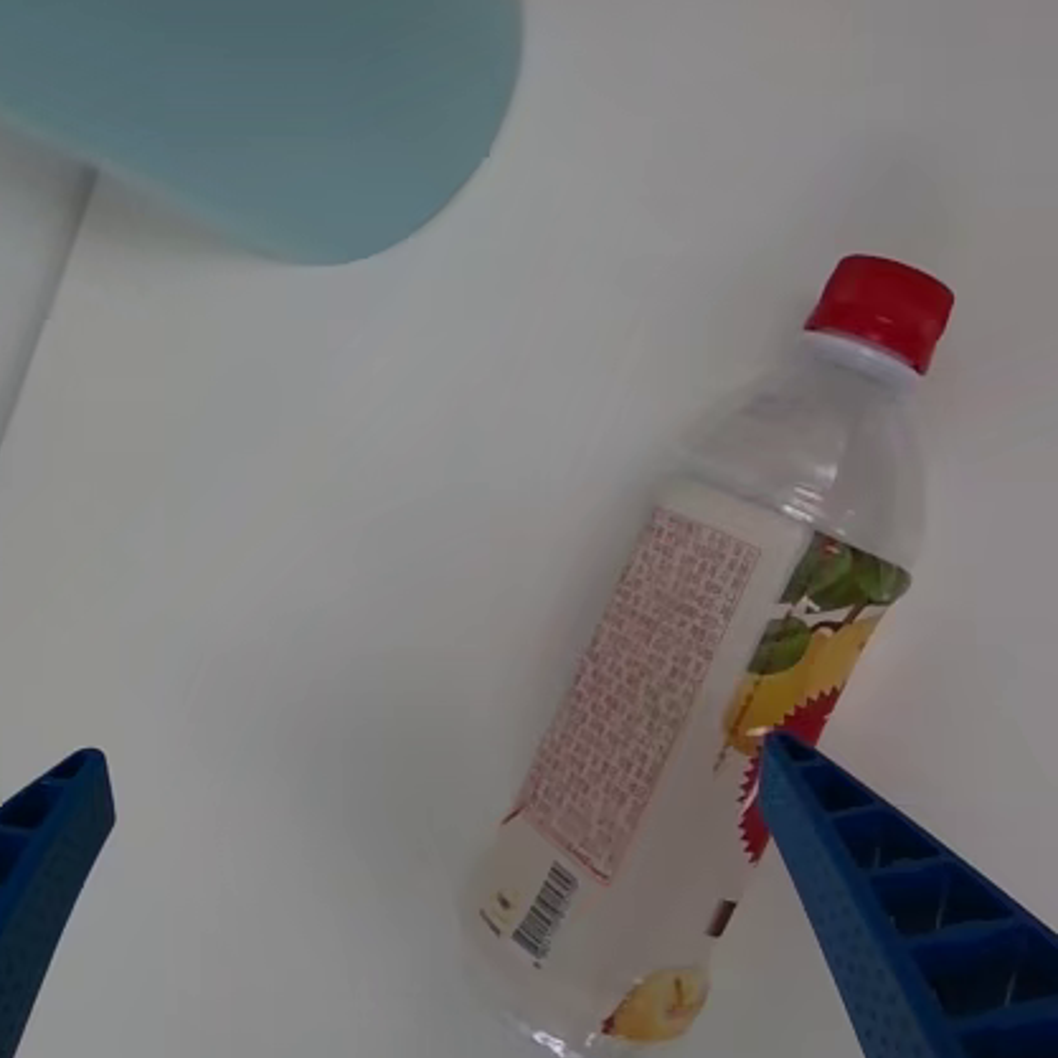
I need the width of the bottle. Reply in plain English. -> Maybe 5.8 cm.
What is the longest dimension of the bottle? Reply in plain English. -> I'd say 20.8 cm.
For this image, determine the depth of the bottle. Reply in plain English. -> It's about 23.1 cm away.
